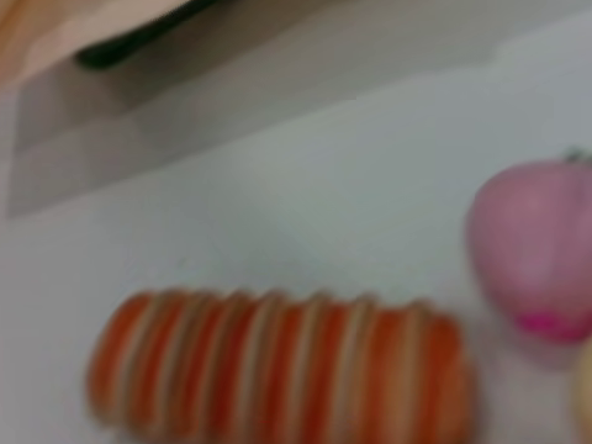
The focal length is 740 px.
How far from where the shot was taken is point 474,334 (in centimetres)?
31.8

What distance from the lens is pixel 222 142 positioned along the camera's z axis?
425 mm

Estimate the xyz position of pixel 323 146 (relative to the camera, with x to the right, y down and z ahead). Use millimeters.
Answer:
(15, -41, 404)

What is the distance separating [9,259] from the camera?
41.3cm

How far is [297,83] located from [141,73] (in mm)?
110

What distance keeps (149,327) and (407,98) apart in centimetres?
19.2

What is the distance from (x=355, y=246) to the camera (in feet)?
1.181

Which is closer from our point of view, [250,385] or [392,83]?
[250,385]

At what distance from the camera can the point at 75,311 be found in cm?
37.9

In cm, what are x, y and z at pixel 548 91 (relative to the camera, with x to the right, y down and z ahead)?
(12.8, -6.6, 38.4)

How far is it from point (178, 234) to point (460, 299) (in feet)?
0.497

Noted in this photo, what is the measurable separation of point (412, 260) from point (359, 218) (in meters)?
0.037

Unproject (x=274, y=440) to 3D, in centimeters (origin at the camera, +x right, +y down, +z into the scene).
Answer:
(-0.8, 8.1, 27.5)

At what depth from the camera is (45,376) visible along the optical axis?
0.360 meters

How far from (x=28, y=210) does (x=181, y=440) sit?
199 mm

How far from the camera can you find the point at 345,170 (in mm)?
389

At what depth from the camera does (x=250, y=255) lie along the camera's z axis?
373 mm

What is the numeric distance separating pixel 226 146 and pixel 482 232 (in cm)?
17.8

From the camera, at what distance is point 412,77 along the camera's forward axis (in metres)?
0.415

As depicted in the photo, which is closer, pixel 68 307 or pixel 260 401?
pixel 260 401

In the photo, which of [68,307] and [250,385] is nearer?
[250,385]
